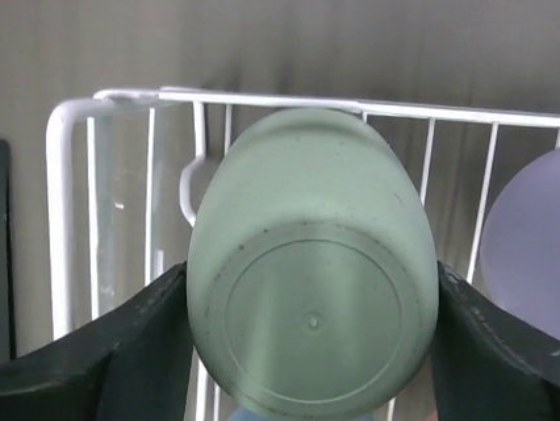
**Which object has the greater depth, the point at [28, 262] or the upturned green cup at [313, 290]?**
I'd go with the point at [28, 262].

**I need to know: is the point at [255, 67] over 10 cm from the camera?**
yes

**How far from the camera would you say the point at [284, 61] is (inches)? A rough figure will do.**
Estimated at 9 in.

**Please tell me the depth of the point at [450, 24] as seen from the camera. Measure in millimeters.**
Its depth is about 230 mm.

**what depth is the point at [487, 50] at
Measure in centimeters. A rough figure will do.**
About 23 cm.

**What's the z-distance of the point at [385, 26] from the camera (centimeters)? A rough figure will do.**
The depth is 23 cm.

